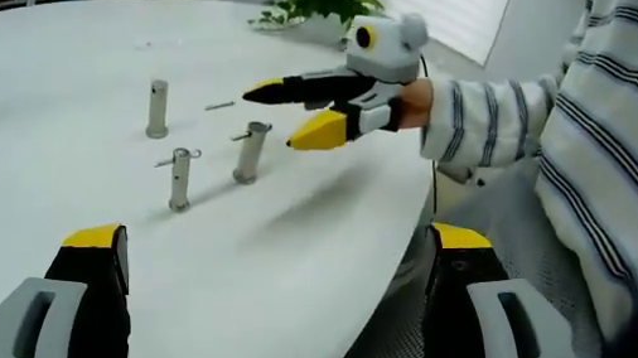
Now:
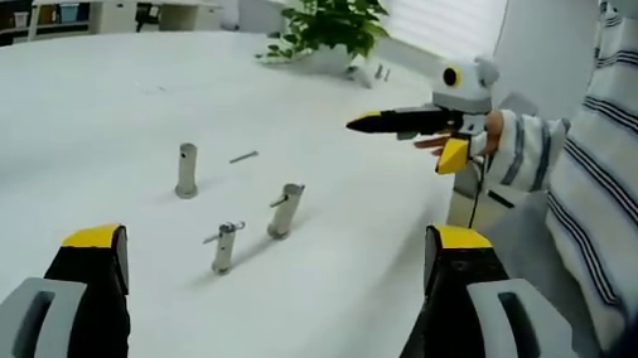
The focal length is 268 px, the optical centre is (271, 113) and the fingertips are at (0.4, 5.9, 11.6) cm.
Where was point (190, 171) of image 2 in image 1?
[160, 108]
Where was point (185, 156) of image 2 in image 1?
[156, 92]
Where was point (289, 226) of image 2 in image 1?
[255, 170]
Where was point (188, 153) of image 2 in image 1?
[158, 88]
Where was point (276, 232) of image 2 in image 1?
[242, 176]
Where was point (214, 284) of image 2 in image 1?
[170, 220]
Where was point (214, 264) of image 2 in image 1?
[171, 201]
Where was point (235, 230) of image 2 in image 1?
[189, 156]
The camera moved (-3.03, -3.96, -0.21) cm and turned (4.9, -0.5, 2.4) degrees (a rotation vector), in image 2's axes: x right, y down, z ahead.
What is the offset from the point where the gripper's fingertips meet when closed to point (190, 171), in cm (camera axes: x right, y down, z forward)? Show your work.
Match in image 1: (160, 108)
Lens distortion: too large to triangulate
Depth by eye ≈ 27.8 cm
Right of the camera ≈ -8.9 cm
Down from the camera ≈ 6.3 cm
Offset = (right, down, depth) - fingertips = (-8.9, 6.3, 27.8) - (0.4, 5.9, 11.6) = (-9.3, 0.4, 16.2) cm
Would closing now pinch that exact spot? no
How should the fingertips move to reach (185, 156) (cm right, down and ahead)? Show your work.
Match in image 1: (156, 92)
Lens distortion: too large to triangulate
Depth by eye ≈ 26.7 cm
Right of the camera ≈ -8.9 cm
Down from the camera ≈ 4.6 cm
Offset = (right, down, depth) - fingertips = (-8.9, 4.6, 26.7) - (0.4, 5.9, 11.6) = (-9.3, -1.3, 15.1) cm
Would closing now pinch that exact spot? no
